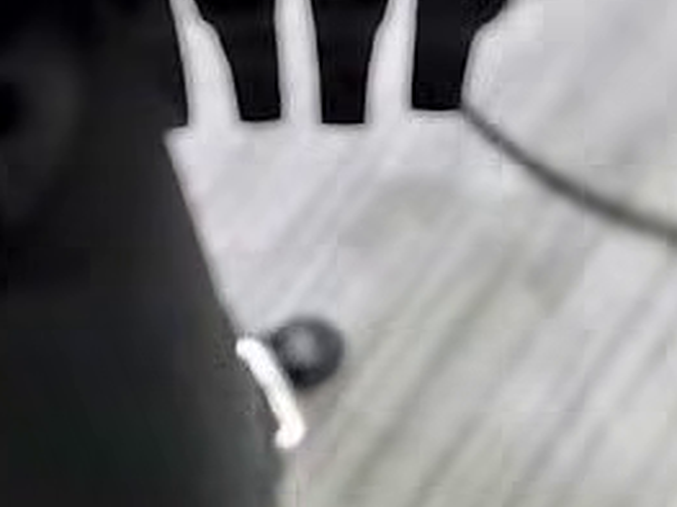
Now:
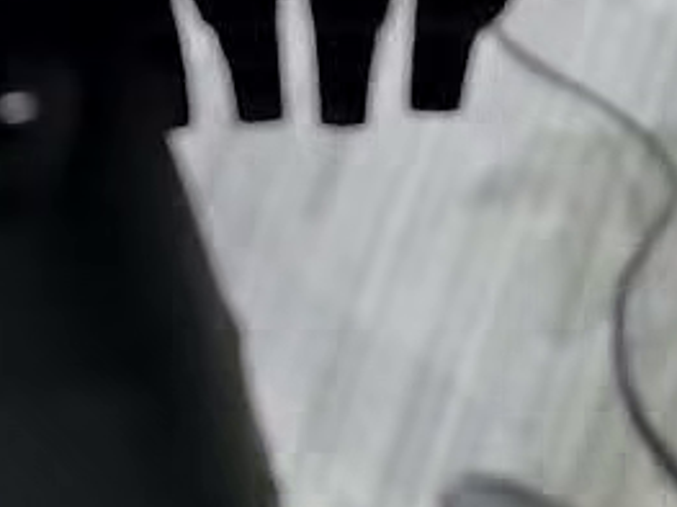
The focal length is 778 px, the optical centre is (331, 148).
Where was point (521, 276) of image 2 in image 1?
hidden
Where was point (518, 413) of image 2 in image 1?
[412, 190]
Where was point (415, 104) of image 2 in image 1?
on the gripper
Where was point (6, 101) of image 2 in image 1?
on the gripper
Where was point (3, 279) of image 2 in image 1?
on the gripper
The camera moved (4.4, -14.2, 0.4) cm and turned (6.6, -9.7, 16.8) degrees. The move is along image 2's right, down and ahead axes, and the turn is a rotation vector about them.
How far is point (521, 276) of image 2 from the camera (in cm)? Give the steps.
In image 1: hidden, so can't triangulate
Depth by eye ≈ 65.7 cm
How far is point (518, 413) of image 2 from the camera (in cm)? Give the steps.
In image 1: (412, 190)
Lens distortion: small
Corrected for the turn = (412, 190) rotated by (-6.6, 9.7, -16.8) degrees = (571, 236)
Shift in y = 236 - 413 = -177 px
Pixels from centre = 236 - 148 = 88 px
Depth = (focal length × move down - pixels from centre × move ahead) / shift = (778 × (-14.2) - 88 × 0.4) / (-177) = (-11047.6 - 35.2) / (-177) = -11082.8 / (-177) = 62.6 cm
